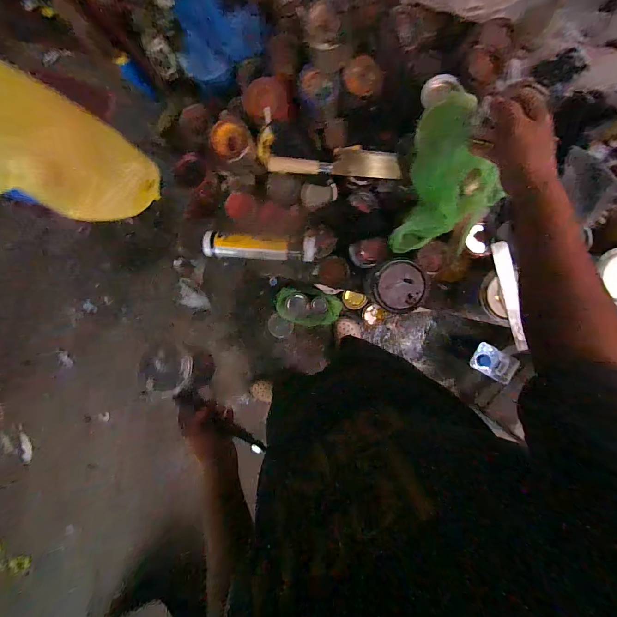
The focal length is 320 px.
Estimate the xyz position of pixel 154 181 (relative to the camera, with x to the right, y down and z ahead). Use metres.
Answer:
(-0.221, -0.182, 0.456)

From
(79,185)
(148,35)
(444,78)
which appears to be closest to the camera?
(79,185)

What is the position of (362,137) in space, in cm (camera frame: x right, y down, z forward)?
(10.6, -33.7, 62.5)

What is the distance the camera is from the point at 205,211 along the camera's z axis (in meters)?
0.715

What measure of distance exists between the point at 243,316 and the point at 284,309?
0.790ft

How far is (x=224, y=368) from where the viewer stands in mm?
1506

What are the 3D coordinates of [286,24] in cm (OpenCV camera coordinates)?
(-4.4, -56.4, 63.1)

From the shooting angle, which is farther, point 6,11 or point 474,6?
point 6,11

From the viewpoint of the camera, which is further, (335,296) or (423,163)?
(335,296)

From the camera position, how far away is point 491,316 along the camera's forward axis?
589 mm

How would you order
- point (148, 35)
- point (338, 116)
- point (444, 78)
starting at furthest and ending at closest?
point (148, 35) → point (338, 116) → point (444, 78)

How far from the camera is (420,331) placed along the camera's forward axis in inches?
56.68

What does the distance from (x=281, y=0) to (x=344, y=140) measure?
0.290 meters

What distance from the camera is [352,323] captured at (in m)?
1.436

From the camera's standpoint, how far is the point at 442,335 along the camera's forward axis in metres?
1.449

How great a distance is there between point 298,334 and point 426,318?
1.927 ft

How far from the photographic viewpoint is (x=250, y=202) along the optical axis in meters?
0.661

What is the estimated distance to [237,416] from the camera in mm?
1462

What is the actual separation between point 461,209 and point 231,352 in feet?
3.889

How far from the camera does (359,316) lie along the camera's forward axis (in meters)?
1.424

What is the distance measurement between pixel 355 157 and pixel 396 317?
0.922 meters

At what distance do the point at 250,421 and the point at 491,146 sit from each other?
1.340 m

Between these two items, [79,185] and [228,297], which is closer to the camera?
[79,185]
